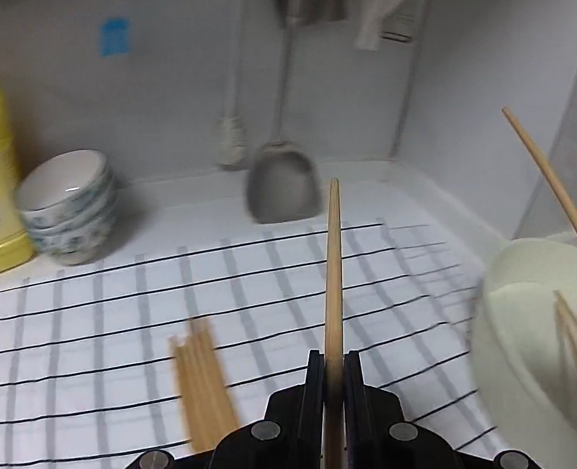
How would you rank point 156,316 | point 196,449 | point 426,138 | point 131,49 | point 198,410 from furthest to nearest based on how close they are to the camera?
point 426,138 → point 131,49 → point 156,316 → point 198,410 → point 196,449

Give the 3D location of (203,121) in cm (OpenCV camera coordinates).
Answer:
(-10.9, -14.3, 43.0)

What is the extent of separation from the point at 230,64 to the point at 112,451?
409 mm

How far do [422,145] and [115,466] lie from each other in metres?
0.543

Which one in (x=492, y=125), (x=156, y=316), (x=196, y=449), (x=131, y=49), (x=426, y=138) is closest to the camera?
(x=196, y=449)

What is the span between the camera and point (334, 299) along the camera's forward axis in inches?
5.56

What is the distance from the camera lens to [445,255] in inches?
15.92

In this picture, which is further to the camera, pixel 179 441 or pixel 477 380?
pixel 477 380

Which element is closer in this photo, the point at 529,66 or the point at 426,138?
the point at 529,66

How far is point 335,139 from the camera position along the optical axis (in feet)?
1.702

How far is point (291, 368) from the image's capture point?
274 mm

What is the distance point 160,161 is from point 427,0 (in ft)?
1.458

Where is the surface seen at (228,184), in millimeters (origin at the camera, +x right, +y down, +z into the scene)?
(-82, -69, 484)

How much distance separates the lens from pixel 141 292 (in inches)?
12.71

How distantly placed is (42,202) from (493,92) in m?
0.531

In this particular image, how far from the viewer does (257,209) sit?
42.4cm

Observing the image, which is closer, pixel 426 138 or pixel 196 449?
pixel 196 449

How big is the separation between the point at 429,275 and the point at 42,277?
0.428 m

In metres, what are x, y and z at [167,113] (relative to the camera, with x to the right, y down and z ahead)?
(-0.151, -0.150, 0.408)

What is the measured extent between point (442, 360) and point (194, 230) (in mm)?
314

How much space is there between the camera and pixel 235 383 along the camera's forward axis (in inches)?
10.16

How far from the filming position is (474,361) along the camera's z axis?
10.30 inches

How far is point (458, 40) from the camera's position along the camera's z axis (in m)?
0.399
